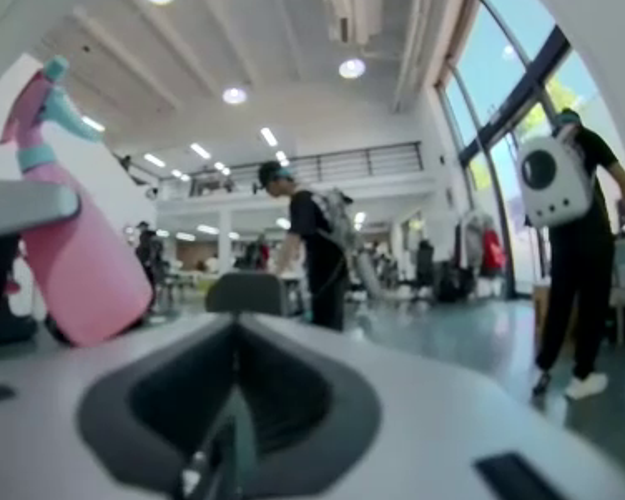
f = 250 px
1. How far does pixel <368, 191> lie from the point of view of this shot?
19.2 feet
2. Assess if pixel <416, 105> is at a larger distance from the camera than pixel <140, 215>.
yep
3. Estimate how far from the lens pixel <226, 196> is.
20.3 feet
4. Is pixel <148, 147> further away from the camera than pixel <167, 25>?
yep
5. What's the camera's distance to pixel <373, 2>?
10.5 feet
